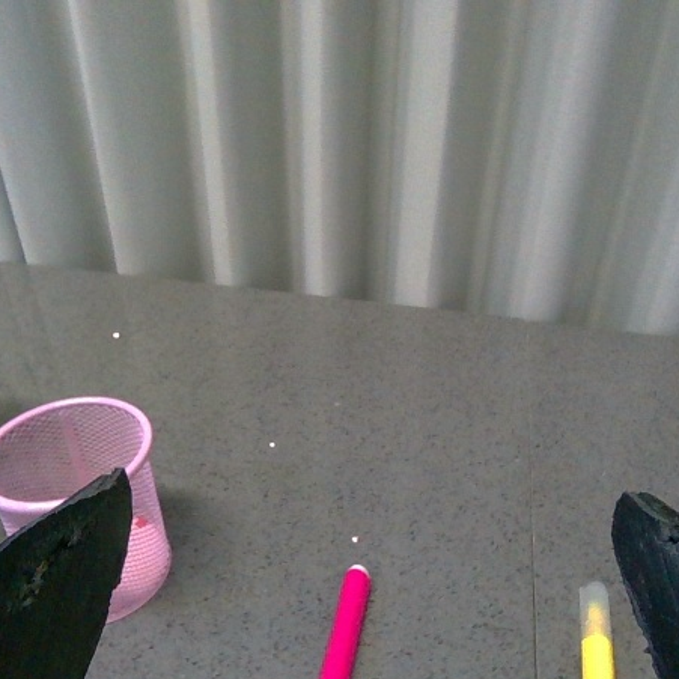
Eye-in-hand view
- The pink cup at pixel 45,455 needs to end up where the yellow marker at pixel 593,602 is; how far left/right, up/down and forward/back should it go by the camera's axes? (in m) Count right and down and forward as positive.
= [+0.312, +0.080, -0.015]
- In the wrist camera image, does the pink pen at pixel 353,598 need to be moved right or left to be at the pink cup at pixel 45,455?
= left
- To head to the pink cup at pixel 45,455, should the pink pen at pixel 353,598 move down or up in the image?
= up
